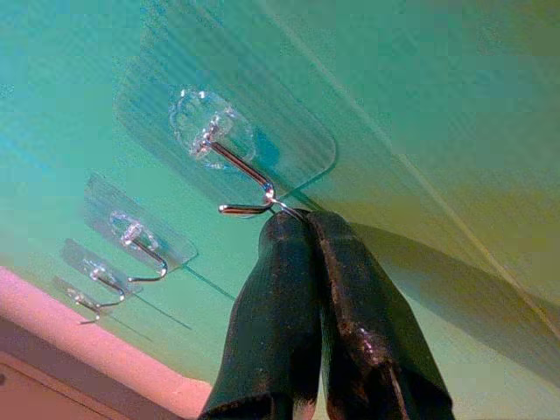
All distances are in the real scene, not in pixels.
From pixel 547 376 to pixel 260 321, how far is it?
0.11 metres

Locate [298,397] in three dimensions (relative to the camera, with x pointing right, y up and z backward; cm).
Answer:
(0.3, -3.3, -6.0)

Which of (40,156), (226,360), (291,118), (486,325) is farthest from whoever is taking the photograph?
(40,156)

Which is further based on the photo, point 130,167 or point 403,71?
point 130,167

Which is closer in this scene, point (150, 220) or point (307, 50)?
point (307, 50)

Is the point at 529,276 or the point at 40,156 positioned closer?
the point at 529,276

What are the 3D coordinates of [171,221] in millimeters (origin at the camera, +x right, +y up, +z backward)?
(-41, -6, -134)

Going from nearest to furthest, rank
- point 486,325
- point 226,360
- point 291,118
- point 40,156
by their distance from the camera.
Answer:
point 226,360 < point 291,118 < point 486,325 < point 40,156

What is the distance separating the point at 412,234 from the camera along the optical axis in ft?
0.31

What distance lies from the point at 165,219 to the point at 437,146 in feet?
0.33

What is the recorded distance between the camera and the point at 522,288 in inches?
3.60

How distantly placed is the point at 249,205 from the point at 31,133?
0.291 ft

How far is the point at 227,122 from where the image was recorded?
92mm

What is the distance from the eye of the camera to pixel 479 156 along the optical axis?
0.07 metres

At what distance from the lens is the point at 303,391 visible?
6.1 cm

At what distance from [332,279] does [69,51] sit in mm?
89

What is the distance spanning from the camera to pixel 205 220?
0.12m

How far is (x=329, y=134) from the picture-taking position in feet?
0.27

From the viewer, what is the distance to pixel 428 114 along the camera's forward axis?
7.0 cm

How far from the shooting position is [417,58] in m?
0.07

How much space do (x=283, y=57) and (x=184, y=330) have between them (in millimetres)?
208

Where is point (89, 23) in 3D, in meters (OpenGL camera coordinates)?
(-0.046, 0.044, -0.085)

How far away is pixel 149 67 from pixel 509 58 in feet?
0.25
